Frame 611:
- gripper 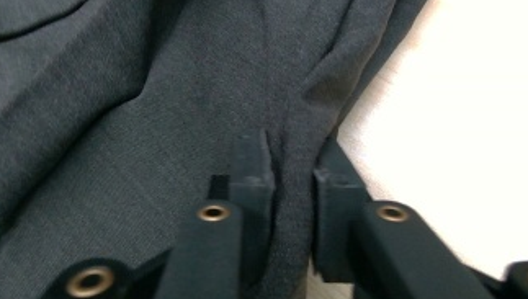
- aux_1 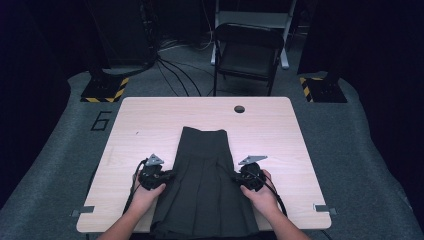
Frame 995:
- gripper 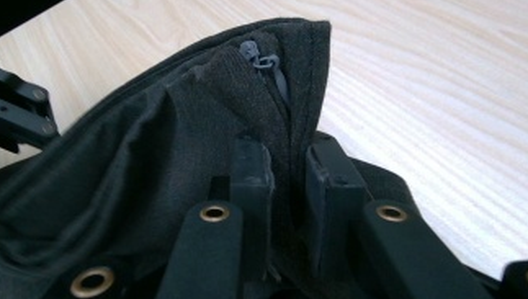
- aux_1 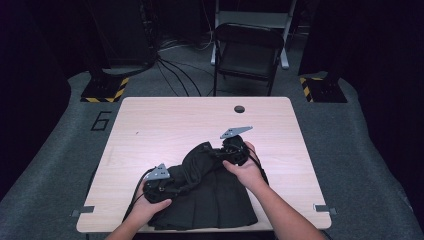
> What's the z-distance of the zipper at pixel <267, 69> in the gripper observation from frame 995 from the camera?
Somewhere near 10.6 cm.
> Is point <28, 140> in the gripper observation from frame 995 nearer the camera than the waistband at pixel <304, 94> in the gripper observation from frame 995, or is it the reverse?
That would be the waistband at pixel <304, 94> in the gripper observation from frame 995.
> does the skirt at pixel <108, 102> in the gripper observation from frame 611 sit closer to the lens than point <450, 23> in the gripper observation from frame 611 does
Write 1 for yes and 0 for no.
1
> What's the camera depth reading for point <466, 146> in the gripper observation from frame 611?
Depth: 12.0 cm.
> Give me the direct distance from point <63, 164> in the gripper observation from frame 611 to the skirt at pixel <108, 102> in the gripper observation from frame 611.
Just about 2.4 cm.
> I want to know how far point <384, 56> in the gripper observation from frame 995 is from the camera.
It's roughly 28.2 cm from the lens.
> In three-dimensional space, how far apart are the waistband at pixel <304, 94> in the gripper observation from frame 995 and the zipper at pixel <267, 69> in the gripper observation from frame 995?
Roughly 1.4 cm.
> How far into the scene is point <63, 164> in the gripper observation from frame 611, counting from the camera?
I'd say 10.7 cm.
